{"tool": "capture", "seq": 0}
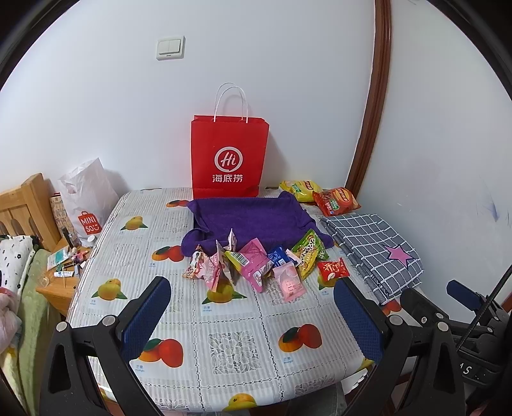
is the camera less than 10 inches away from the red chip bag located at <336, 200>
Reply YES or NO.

NO.

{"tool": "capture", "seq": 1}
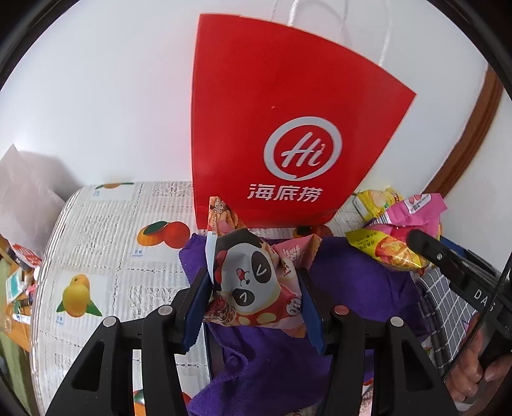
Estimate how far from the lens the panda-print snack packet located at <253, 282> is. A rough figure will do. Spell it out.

Four inches.

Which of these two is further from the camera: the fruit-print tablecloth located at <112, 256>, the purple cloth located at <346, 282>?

The purple cloth.

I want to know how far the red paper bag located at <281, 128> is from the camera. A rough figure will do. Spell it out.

Six inches.

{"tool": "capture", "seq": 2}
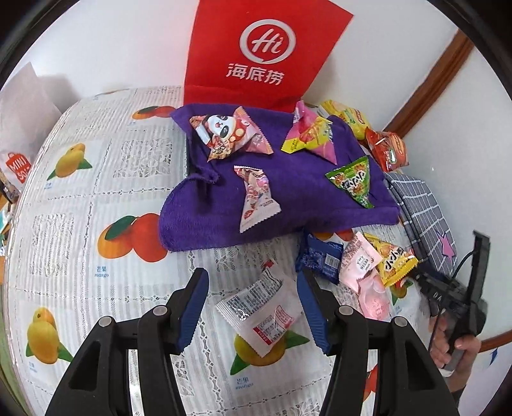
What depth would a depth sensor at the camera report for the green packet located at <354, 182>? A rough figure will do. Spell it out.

Eleven inches.

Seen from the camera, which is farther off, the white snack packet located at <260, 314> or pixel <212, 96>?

Pixel <212, 96>.

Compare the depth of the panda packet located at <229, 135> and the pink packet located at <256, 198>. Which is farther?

The panda packet.

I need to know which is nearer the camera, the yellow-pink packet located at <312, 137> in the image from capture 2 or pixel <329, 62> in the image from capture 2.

The yellow-pink packet located at <312, 137> in the image from capture 2.

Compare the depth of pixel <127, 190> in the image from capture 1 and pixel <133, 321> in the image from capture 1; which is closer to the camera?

Pixel <133, 321> in the image from capture 1.

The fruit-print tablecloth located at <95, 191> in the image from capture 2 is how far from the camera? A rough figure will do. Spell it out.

Seven inches.

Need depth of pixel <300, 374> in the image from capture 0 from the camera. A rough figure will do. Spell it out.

Ten inches.

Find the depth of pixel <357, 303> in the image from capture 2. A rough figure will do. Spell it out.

Eight inches.

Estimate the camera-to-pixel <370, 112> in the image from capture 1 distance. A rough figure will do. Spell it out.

Six inches.

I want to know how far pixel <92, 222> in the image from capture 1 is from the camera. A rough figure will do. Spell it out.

Ten inches.

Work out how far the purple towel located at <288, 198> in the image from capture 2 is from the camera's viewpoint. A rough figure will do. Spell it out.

Ten inches.

